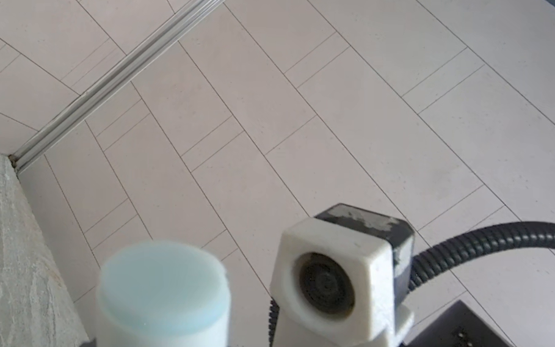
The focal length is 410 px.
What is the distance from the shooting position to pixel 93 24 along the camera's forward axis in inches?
26.53

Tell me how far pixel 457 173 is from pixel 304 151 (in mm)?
232

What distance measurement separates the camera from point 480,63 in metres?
0.802

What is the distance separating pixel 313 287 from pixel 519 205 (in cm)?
69.5

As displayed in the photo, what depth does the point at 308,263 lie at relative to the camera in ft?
0.530

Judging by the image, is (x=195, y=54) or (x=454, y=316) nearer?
(x=454, y=316)

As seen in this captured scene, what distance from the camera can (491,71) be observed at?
2.624ft

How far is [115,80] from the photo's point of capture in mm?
810

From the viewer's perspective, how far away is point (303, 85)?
2.656 ft

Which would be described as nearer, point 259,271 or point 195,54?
point 259,271

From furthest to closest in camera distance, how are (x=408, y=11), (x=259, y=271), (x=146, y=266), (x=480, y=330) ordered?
(x=408, y=11) > (x=259, y=271) > (x=480, y=330) > (x=146, y=266)

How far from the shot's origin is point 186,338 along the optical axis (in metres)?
0.067

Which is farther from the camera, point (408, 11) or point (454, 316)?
point (408, 11)

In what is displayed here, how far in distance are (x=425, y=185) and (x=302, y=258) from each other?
656 millimetres

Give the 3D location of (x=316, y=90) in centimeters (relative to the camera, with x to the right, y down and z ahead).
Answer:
(6.5, -14.5, 80.8)

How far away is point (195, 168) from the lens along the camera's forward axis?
2.614ft

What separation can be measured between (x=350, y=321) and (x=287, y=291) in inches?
0.87

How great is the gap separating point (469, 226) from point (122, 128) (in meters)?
0.624

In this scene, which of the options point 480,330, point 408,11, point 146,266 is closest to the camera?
point 146,266

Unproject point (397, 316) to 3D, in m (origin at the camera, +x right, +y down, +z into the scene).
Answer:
(0.042, 0.050, 0.185)

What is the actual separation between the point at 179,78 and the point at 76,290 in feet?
1.493

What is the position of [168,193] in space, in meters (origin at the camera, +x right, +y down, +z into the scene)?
(-0.215, 0.041, 0.791)

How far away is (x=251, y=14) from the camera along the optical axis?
83.2 cm
